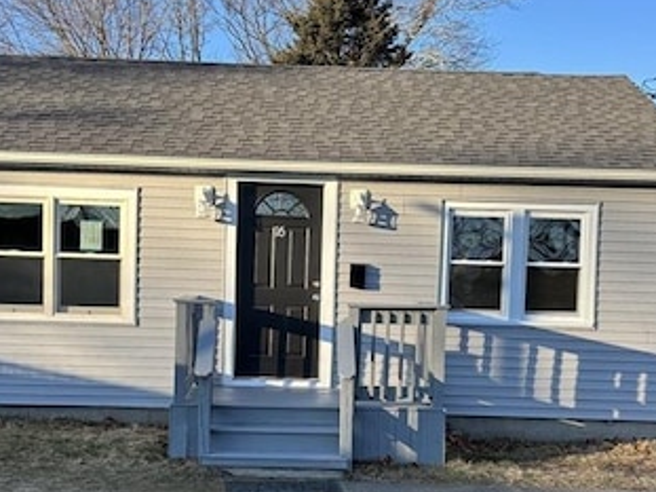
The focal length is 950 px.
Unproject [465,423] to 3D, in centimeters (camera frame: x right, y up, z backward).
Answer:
(142, -183, -968)

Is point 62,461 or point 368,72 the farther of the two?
point 368,72

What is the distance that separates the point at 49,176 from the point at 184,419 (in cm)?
306

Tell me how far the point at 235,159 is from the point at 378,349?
236 cm

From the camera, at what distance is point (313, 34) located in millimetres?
27175

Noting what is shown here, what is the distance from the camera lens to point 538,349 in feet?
31.7

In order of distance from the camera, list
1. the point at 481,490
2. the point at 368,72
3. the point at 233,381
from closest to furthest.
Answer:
1. the point at 481,490
2. the point at 233,381
3. the point at 368,72

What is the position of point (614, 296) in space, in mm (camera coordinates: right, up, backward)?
(2919, -524, -9724)

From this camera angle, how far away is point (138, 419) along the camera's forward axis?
958 centimetres

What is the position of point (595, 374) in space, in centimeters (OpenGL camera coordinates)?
(274, -132, -970)

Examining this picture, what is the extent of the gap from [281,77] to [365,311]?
461 cm

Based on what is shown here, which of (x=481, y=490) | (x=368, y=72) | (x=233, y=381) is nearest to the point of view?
(x=481, y=490)

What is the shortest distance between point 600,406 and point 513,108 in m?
3.68

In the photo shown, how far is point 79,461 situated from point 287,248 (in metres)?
3.08

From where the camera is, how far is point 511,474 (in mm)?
7986

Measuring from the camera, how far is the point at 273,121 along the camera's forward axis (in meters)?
10.5

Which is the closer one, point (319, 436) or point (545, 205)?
point (319, 436)

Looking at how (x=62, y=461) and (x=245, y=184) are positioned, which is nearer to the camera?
(x=62, y=461)

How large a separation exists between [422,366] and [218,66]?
550cm

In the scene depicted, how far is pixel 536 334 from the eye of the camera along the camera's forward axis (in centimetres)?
966

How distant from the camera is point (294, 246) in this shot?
9.78 meters

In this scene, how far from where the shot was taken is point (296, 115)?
10749mm

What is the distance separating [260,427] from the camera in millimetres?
8346
